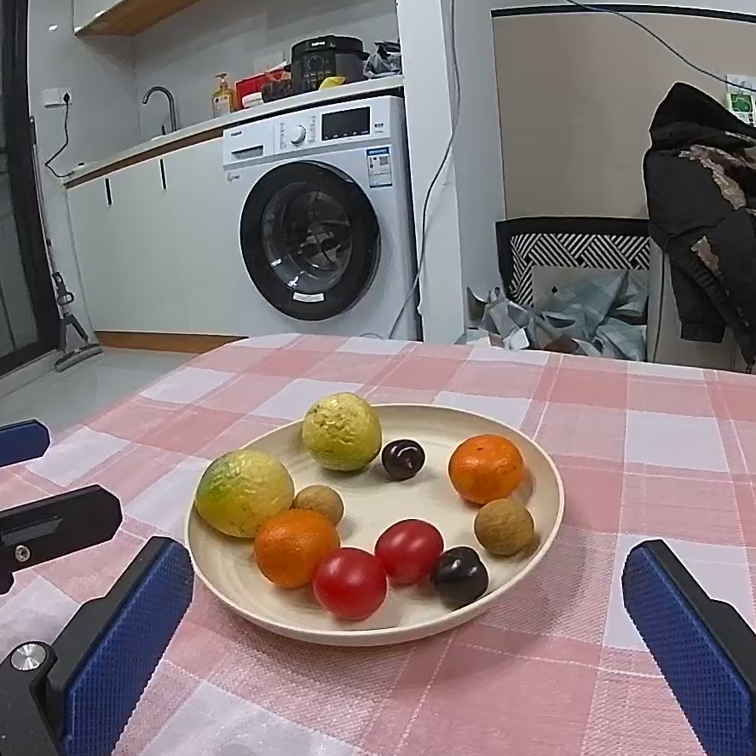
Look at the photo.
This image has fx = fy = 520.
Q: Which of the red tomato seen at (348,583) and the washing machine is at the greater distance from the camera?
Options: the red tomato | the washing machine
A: the washing machine
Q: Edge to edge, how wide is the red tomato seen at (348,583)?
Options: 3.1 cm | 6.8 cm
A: 3.1 cm
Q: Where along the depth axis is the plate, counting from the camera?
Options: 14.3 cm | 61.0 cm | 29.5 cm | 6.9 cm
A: 29.5 cm
